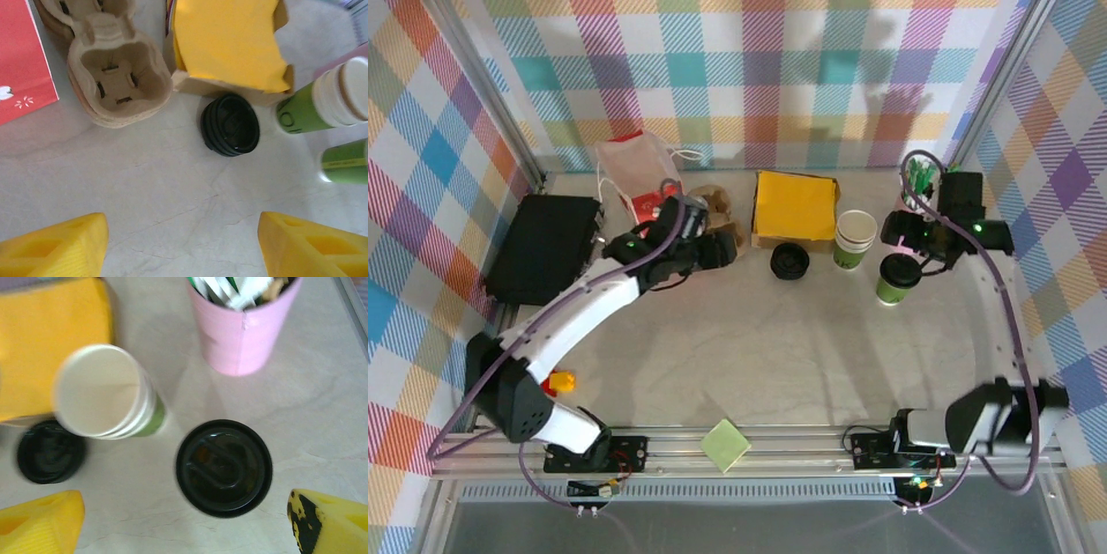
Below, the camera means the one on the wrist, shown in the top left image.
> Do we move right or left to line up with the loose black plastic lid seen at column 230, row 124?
From what I can see, right.
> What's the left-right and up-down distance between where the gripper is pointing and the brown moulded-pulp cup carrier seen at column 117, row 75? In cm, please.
About 8.0 cm to the left and 1.9 cm up.
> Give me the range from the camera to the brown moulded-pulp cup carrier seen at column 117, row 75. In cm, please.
Estimated at 28.9 cm.
